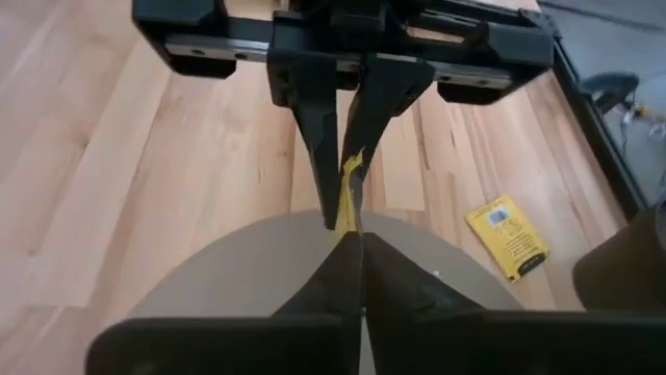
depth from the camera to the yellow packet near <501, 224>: 34 cm
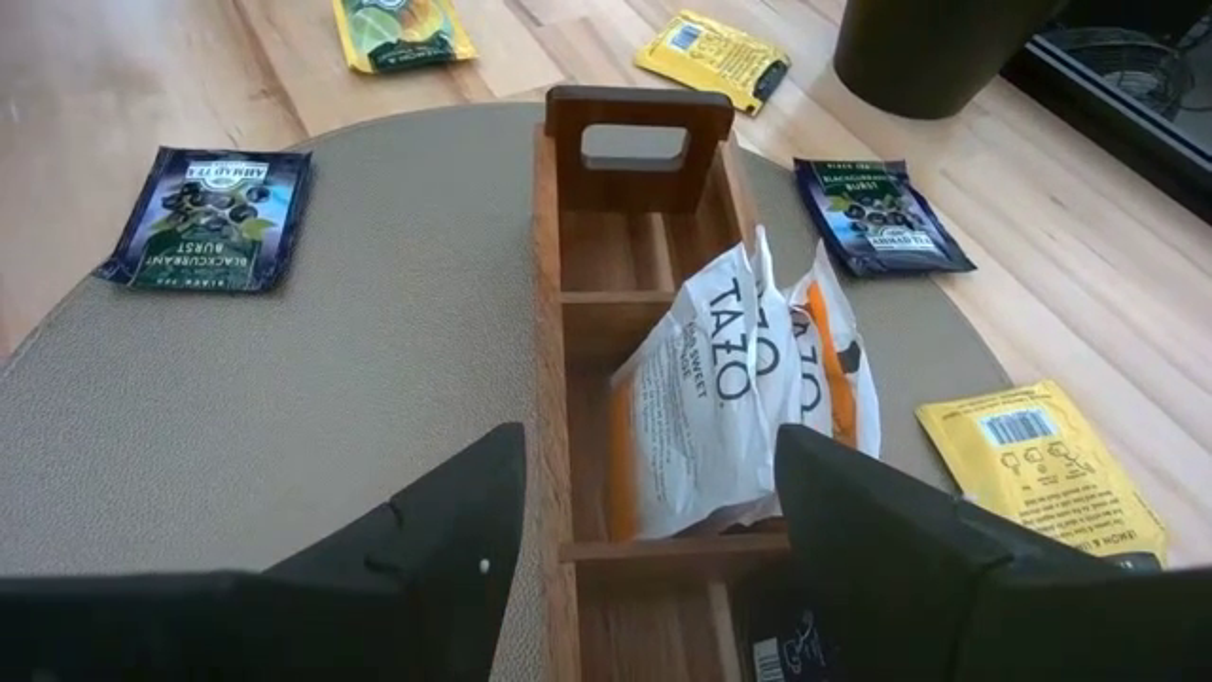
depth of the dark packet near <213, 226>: 24 cm
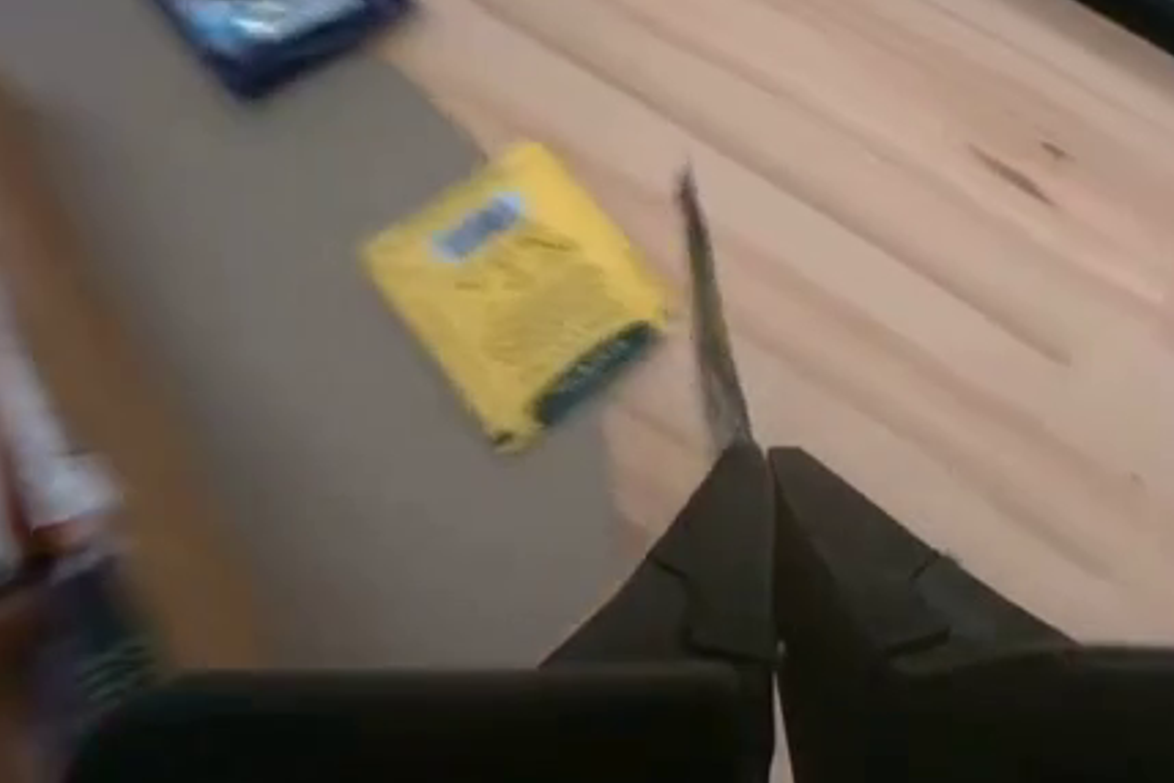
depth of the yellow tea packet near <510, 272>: 26 cm
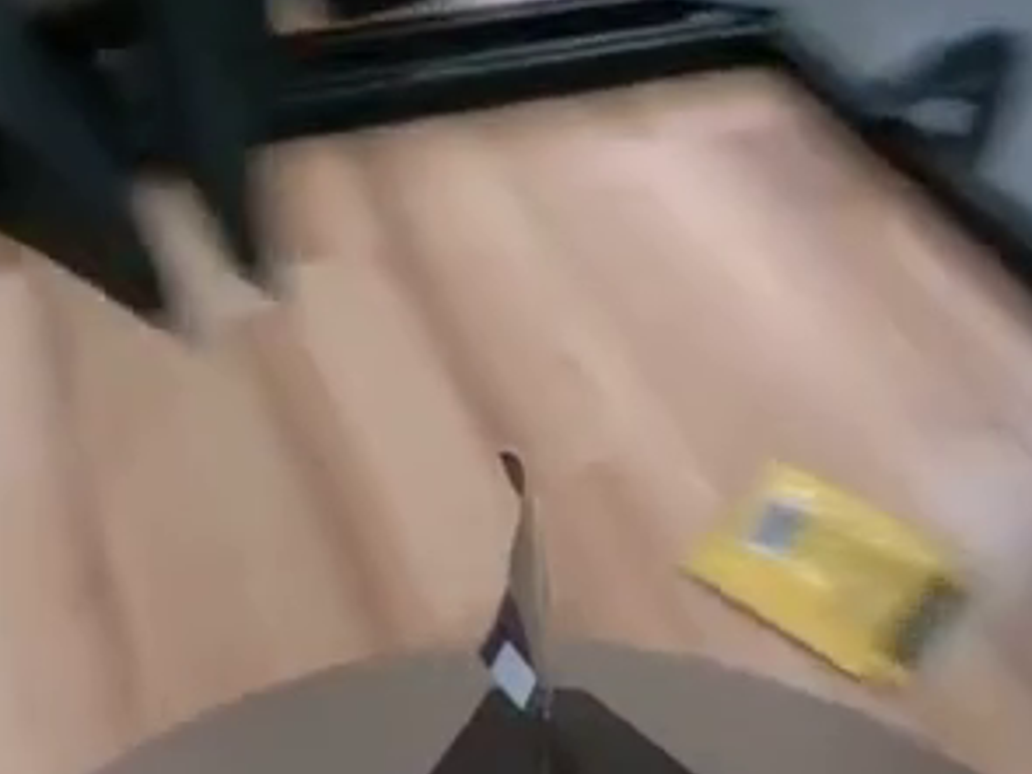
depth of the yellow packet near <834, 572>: 36 cm
